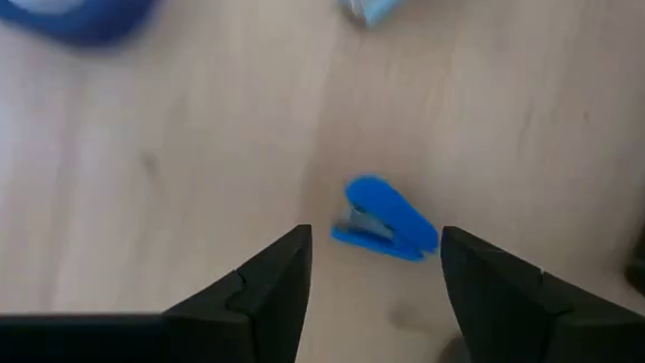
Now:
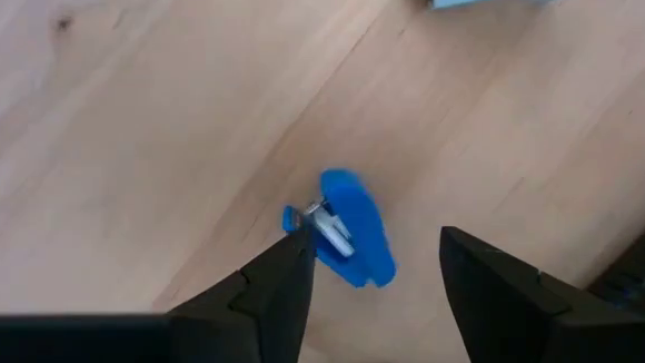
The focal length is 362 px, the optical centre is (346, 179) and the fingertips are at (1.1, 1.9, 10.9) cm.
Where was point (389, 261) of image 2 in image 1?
[433, 232]
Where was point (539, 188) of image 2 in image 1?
[549, 117]
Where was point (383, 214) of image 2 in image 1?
[409, 199]
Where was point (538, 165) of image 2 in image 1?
[535, 98]
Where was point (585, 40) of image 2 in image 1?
out of view
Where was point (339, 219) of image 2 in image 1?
[372, 214]
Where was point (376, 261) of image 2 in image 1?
[418, 235]
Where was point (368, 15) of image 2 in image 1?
[327, 53]
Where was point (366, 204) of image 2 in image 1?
[392, 195]
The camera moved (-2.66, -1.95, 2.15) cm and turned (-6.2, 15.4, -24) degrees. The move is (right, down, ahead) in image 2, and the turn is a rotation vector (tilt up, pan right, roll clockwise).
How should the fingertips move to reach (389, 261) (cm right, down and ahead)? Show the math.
Match in image 1: (433, 232)
Lens distortion: small
Without the rotation = (433, 232) rotated by (6.2, -15.4, 24) degrees = (316, 203)
Disparity in x = 316 − 389 = -73 px
Pixels from centre = 316 − 346 = -30 px
Depth = (focal length × move right − pixels from centre × move ahead) ÷ disparity = (362 × (-2.66) − (-30) × 2.15) ÷ (-73) = (-962.92 − (-64.5)) ÷ (-73) = -898.42 ÷ (-73) = 12.3 cm
Right of the camera = (x − centre x) × depth ÷ focal length = (389 − 346) × 12.3 ÷ 362 = 1.5 cm
Down from the camera = (y − centre y) × depth ÷ focal length = (261 − 179) × 12.3 ÷ 362 = 2.8 cm
From the fingertips = (right, down, depth) − fingertips = (1.5, 2.8, 12.3) − (1.1, 1.9, 10.9) = (0.4, 0.9, 1.4) cm
If I closed now, would that point be between the fingertips? maybe
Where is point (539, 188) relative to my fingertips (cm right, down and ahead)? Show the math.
Match in image 1: (549, 117)
Lens distortion: small
Without the rotation = (549, 117) rotated by (6.2, -15.4, 24) degrees = (453, 147)
Disparity in x = 453 − 539 = -86 px
Pixels from centre = 453 − 346 = 107 px
Depth = (focal length × move right − pixels from centre × move ahead) ÷ disparity = (362 × (-2.66) − 107 × 2.15) ÷ (-86) = (-962.92 − 230.05) ÷ (-86) = -1192.97 ÷ (-86) = 13.9 cm
Right of the camera = (x − centre x) × depth ÷ focal length = (539 − 346) × 13.9 ÷ 362 = 7.4 cm
Down from the camera = (y − centre y) × depth ÷ focal length = (188 − 179) × 13.9 ÷ 362 = 0.3 cm
From the fingertips = (right, down, depth) − fingertips = (7.4, 0.3, 13.9) − (1.1, 1.9, 10.9) = (6.3, -1.6, 3.0) cm
If I closed now, would that point be between the fingertips? no
